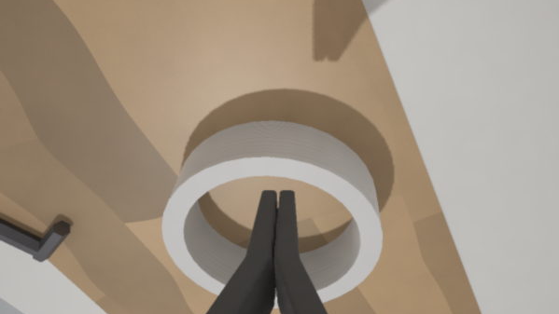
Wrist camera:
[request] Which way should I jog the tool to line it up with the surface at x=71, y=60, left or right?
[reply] left
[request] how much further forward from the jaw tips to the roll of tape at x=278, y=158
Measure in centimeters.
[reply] approximately 3.2 cm
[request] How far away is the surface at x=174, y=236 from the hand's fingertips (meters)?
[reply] approximately 0.075 m
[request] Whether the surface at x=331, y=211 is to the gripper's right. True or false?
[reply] true
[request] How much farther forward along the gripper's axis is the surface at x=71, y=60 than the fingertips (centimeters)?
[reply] approximately 5.7 cm
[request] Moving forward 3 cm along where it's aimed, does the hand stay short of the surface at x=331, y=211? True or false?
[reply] true
